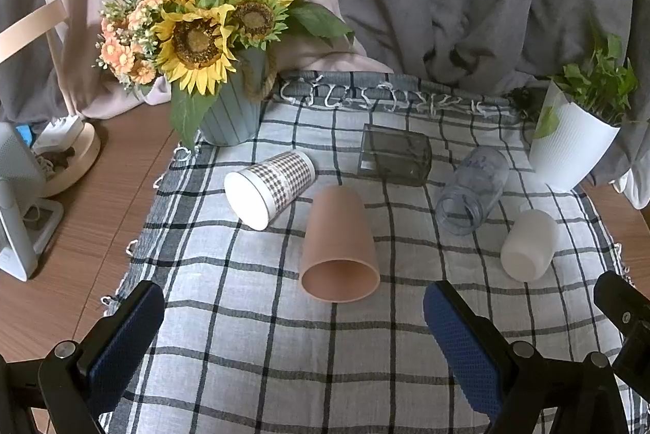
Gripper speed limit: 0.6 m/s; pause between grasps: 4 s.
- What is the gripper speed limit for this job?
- The gripper speed limit is 0.6 m/s.
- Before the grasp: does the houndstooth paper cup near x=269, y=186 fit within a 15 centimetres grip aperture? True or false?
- true
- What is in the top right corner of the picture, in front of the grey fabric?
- It is a leafy green plant in a white pot.
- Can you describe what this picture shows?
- Several cups and clear containers lie on their sides on a checked cloth, with a vase of flowers and a potted plant behind them and black gripper parts in the foreground.
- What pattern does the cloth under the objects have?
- The cloth has a pattern of dark crossing lines that form checks on a pale background.
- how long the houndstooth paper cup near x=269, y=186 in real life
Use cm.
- 10.8 centimetres
